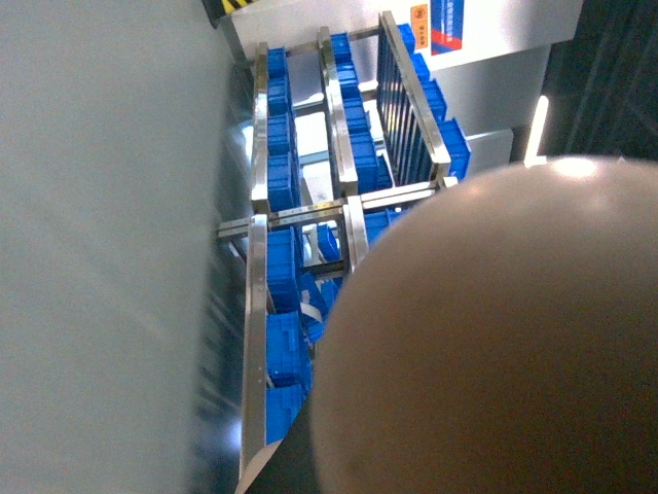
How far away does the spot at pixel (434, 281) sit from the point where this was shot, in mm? 65 millimeters
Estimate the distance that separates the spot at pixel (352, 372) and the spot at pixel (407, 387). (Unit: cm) 1.1 centimeters
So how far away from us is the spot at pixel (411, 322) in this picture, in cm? 6.4 centimeters
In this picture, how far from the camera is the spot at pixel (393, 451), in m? 0.062 meters
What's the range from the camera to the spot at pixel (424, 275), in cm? 6.6 centimeters
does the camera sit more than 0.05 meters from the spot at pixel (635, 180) Yes
